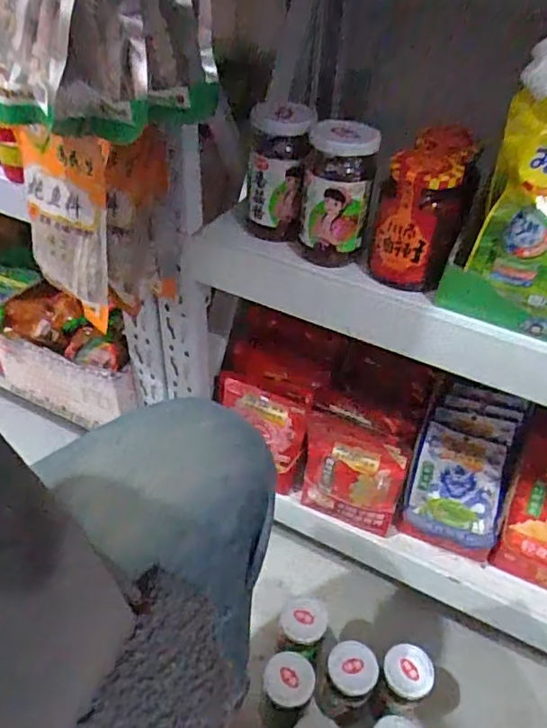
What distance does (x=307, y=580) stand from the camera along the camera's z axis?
2.904 feet

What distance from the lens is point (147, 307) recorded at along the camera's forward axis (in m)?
0.65

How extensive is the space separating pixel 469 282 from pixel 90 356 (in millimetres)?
468

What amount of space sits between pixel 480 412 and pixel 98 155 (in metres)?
0.58

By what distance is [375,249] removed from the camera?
1.631 feet

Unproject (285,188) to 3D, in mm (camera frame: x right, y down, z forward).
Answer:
(11, -162, 529)

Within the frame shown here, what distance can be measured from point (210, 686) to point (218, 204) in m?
0.57

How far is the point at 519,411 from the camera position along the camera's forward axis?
2.506 ft

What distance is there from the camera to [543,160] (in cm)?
40.4

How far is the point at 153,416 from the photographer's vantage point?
0.44 meters

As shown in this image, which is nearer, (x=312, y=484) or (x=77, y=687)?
(x=77, y=687)

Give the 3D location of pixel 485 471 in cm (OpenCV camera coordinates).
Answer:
(27.5, 14.0, 74.8)

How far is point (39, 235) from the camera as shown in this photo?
528 mm

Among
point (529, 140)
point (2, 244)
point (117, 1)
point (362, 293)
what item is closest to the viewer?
point (117, 1)

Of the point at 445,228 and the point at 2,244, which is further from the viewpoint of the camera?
the point at 2,244

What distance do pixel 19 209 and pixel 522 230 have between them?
541 millimetres

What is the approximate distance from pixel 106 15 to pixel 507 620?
732 mm

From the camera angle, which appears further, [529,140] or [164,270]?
[164,270]

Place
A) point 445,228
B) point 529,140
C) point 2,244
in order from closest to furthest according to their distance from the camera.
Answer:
point 529,140 → point 445,228 → point 2,244

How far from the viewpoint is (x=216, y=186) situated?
704mm

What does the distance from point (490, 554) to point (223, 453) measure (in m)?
0.46

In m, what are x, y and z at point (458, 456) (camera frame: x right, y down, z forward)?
(0.244, 0.122, 0.760)

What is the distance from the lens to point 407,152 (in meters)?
0.46
